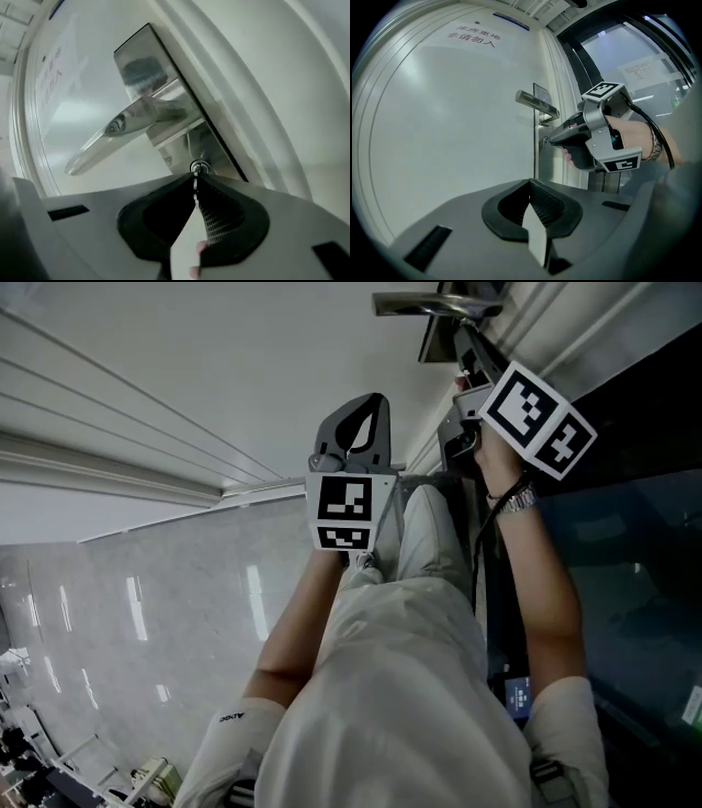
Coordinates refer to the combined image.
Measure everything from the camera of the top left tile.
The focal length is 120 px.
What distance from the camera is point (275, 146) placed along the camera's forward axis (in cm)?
8.0

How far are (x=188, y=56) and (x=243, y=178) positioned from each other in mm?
150

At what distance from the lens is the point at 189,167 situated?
0.436ft

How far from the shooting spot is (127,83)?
146mm

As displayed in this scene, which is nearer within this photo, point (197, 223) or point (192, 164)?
point (192, 164)

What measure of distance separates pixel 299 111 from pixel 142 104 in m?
0.117

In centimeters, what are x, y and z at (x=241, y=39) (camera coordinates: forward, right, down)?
(6.6, 5.1, -7.9)

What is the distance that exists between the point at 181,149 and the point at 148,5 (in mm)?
210

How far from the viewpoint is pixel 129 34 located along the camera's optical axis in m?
0.135

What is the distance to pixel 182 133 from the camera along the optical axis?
128 millimetres

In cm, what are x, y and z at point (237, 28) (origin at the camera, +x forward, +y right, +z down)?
(6.3, 4.8, -8.9)

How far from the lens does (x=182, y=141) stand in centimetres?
13.0

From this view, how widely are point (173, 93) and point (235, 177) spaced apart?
11.0 cm

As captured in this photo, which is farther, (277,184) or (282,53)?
(277,184)

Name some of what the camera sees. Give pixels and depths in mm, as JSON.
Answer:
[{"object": "round lock cylinder", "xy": [198, 167], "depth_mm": 128}, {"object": "lever handle", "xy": [127, 125], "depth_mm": 83}]

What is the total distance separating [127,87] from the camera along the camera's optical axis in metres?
0.148

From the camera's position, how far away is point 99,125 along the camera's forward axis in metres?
0.184

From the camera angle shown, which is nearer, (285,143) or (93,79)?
(285,143)
